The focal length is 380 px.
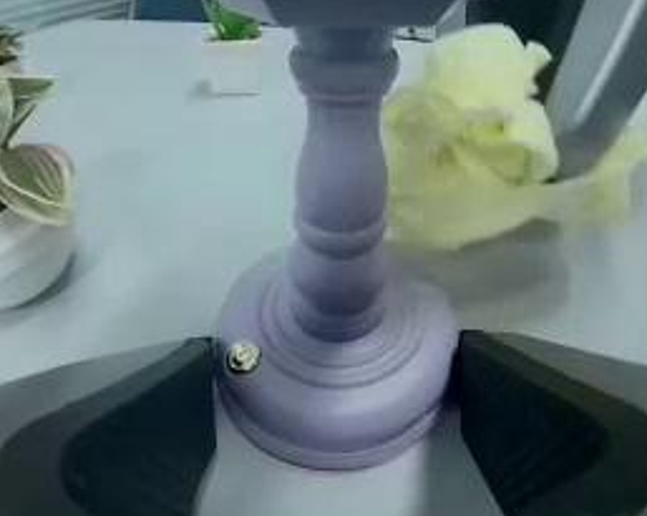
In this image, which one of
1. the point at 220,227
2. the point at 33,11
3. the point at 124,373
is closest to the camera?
the point at 124,373

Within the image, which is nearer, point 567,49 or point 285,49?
point 567,49

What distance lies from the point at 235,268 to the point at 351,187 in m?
0.101

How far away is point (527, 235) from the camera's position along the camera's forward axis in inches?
6.60

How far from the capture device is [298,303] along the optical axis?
8.9 centimetres

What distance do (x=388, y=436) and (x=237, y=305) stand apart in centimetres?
5.2

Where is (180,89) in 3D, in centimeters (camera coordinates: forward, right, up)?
(29.8, -12.9, 14.3)

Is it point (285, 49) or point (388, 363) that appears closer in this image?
point (388, 363)

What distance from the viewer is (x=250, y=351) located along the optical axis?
9.5cm

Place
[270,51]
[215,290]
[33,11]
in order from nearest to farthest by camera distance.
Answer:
1. [215,290]
2. [270,51]
3. [33,11]

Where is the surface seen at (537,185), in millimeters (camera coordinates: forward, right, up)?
(90, 56, 17)

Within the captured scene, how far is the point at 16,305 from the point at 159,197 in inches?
3.35

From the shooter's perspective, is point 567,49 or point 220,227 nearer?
point 567,49

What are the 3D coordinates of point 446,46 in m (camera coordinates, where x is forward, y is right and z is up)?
(0.087, 0.034, 0.056)

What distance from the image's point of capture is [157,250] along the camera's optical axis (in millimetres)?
161

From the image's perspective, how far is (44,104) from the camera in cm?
27.8

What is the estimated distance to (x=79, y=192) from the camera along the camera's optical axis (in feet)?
0.616

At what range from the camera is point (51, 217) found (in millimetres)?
95

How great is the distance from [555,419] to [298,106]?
260mm

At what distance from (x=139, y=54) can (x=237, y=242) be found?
0.370 metres

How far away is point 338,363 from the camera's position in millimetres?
90

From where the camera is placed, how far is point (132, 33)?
0.474 meters

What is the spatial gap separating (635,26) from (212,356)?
0.455 feet
